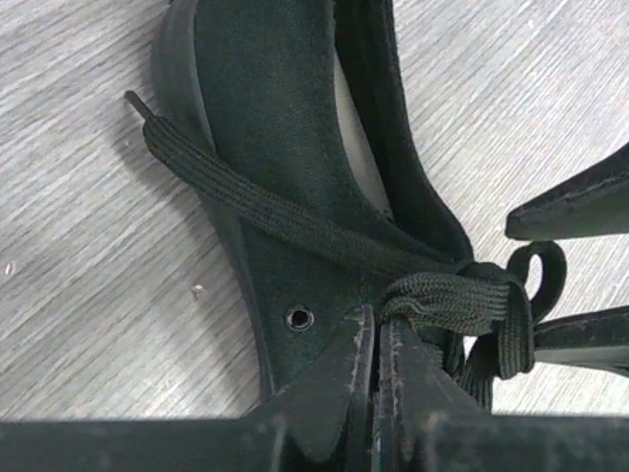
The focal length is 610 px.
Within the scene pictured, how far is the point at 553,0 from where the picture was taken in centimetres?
30.4

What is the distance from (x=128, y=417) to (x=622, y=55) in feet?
1.053

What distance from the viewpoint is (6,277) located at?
0.174m

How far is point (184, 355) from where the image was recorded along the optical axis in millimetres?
202

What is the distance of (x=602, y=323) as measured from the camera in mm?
143

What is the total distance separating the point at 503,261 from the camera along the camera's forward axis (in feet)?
0.939

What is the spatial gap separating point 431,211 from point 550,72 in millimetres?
168

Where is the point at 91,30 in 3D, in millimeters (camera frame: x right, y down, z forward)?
(-64, -59, 186)

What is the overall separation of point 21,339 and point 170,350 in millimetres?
42

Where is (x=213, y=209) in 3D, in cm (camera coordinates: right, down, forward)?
(-3.0, -0.8, 19.1)

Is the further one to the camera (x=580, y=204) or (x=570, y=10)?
(x=570, y=10)

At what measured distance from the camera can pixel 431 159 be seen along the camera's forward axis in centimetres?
25.9

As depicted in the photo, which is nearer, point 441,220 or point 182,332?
point 441,220

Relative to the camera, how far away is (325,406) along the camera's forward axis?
84mm

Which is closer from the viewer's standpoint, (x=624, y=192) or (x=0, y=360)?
(x=624, y=192)

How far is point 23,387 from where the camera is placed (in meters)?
0.177

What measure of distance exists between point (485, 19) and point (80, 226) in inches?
7.80

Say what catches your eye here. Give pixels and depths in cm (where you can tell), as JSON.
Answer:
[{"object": "shoe", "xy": [272, 115], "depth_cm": 16.1}, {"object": "black lace", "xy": [461, 299]}]
